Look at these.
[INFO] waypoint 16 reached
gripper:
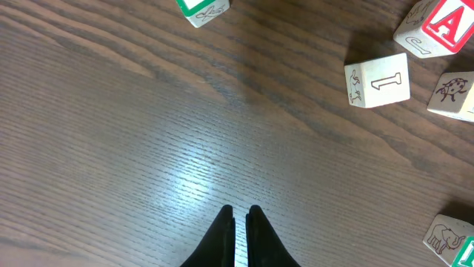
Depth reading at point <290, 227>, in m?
0.212 meters.
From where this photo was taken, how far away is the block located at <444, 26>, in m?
0.147 meters.
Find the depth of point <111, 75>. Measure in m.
0.189 meters.
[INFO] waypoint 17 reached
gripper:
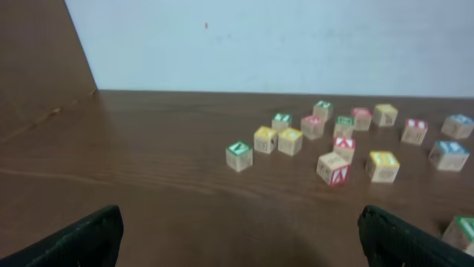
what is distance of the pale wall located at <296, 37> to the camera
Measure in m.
0.537 meters.
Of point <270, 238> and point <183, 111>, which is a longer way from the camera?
Point <183, 111>.
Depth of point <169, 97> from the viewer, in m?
0.621 meters.
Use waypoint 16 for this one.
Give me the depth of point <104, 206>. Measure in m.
0.213 meters.
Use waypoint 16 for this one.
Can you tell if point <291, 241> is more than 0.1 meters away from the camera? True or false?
True.
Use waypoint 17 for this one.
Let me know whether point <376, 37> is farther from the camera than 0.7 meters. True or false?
False.
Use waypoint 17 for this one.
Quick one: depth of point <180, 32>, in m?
0.574 meters.
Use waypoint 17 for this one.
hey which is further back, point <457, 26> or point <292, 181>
Point <457, 26>.
